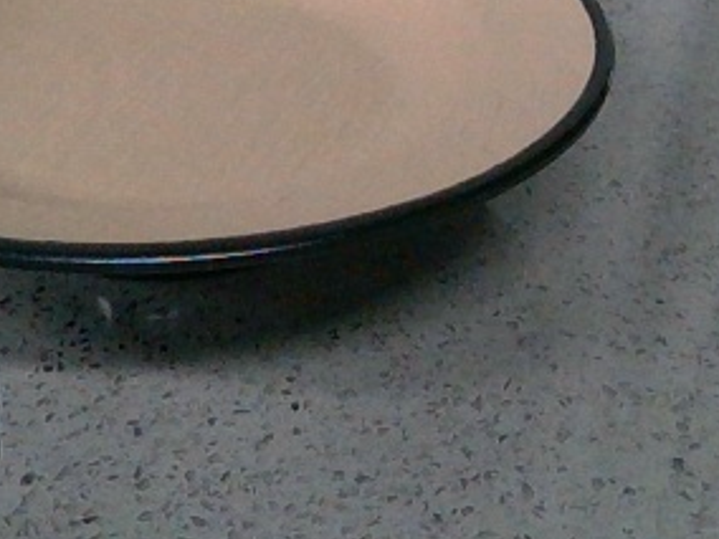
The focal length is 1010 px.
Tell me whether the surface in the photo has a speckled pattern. Yes, it does.
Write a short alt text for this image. Dark-rimmed beige plate above a speckled grey surface
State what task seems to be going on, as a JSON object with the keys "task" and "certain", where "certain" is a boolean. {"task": "possibly picking up or placing a plate on a countertop", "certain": false}
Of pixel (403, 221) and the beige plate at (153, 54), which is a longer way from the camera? The beige plate at (153, 54)
